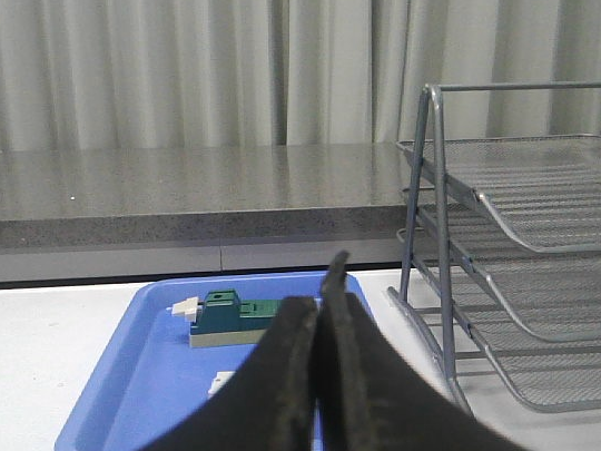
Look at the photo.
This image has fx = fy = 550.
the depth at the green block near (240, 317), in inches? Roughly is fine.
approximately 22 in
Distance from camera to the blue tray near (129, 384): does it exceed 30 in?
no
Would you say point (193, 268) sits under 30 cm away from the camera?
no
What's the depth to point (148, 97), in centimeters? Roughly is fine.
approximately 116 cm
